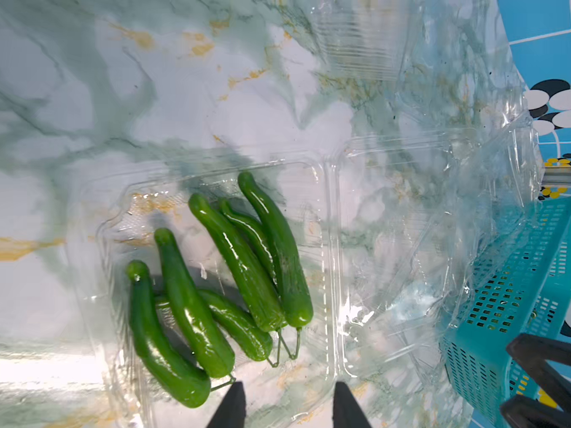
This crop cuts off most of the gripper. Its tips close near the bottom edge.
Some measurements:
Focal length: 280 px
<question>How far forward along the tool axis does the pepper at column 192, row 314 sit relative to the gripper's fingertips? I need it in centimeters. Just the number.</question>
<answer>6.9</answer>
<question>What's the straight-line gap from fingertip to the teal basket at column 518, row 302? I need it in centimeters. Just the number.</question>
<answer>41.9</answer>
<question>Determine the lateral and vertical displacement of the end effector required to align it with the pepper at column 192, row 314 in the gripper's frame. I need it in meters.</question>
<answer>0.054 to the left; 0.027 down</answer>
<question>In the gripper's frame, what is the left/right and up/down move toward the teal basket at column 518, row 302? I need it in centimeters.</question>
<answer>31.1 to the right; 15.3 down</answer>
